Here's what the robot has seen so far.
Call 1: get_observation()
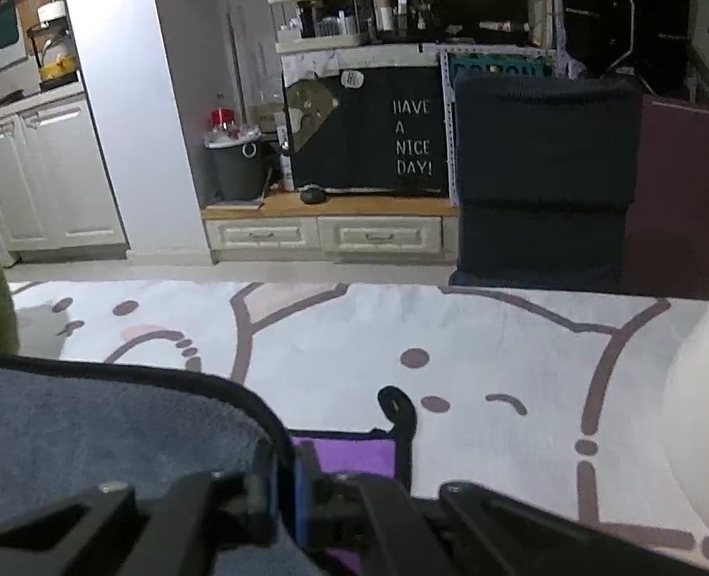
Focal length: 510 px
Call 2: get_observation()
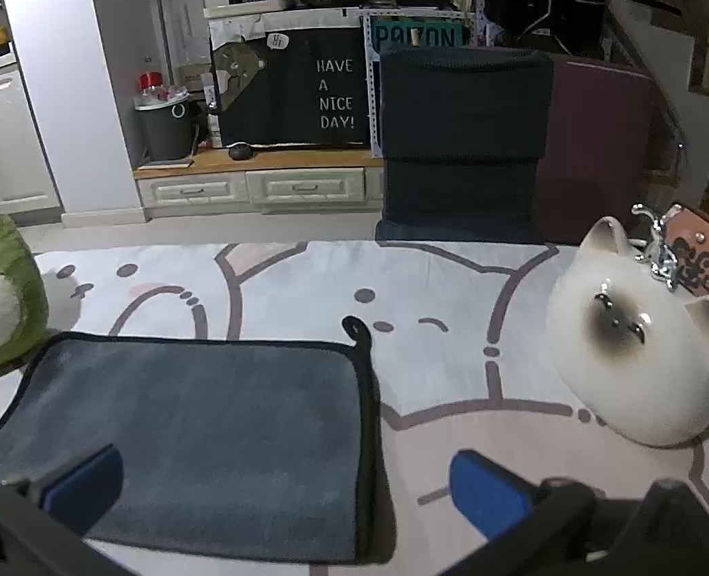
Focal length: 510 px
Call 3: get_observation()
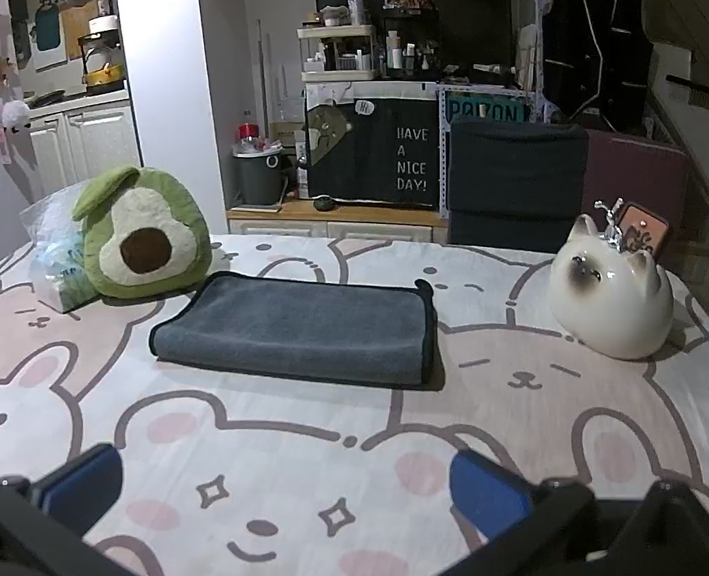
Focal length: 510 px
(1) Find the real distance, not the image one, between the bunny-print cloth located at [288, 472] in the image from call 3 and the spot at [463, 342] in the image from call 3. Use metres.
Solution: 0.256 m.
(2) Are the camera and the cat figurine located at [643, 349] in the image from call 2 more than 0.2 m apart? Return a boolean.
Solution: True
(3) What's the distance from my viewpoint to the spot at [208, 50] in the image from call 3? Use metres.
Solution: 2.103 m.
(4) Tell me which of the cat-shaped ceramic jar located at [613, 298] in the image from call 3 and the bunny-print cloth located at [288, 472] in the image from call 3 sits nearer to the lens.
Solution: The bunny-print cloth.
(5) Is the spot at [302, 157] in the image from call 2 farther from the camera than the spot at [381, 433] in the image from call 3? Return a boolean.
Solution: True
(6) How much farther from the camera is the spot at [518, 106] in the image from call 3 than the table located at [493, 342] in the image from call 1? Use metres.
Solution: 1.667 m.
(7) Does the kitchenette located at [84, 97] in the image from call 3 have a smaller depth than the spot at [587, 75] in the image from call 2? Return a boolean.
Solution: False
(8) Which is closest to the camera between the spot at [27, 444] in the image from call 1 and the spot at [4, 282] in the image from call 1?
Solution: The spot at [27, 444] in the image from call 1.
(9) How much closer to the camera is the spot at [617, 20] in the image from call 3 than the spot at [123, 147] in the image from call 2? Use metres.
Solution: 0.327 m.
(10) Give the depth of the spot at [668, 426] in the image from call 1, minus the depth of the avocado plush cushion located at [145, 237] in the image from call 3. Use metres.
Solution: -0.390 m.
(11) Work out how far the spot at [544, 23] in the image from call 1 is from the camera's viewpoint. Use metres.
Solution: 1.596 m.
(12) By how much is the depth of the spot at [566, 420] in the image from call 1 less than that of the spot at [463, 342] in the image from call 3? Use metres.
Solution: 0.279 m.
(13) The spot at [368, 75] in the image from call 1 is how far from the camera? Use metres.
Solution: 1.776 m.
